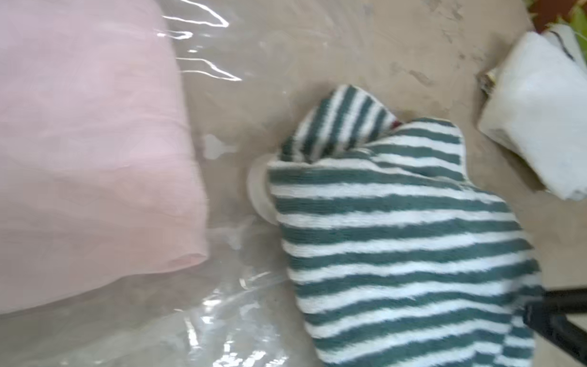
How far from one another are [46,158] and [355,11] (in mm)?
327

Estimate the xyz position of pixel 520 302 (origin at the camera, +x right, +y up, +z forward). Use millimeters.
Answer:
(161, -80, 219)

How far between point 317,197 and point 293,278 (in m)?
0.05

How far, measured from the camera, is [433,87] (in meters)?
0.39

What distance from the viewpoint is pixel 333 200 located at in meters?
0.19

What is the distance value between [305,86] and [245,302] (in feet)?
0.63

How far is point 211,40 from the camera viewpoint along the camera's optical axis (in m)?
0.29

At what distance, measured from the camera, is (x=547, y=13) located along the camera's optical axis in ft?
1.95

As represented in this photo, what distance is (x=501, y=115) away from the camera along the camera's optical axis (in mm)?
374

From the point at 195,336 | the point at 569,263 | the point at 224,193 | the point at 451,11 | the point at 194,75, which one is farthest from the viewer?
the point at 451,11

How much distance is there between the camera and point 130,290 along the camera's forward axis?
0.661ft

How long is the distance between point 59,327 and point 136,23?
0.19 m

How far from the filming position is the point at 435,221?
0.21 meters

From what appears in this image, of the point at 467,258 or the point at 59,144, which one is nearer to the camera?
the point at 59,144

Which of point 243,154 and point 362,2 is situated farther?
point 362,2

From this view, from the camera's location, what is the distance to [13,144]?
18.5 cm

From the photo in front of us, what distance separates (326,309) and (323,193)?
6.4 cm

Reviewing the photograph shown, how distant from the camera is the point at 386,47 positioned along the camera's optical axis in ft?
1.24

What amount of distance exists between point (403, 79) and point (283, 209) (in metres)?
0.26

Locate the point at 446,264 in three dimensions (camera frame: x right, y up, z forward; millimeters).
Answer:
(101, -50, 206)

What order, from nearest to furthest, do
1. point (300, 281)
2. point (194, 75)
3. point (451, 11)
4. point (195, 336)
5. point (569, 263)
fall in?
point (300, 281) → point (195, 336) → point (194, 75) → point (569, 263) → point (451, 11)

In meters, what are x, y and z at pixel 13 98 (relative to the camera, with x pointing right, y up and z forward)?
(-0.158, 0.044, 0.187)

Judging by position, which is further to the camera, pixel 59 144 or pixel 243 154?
pixel 243 154
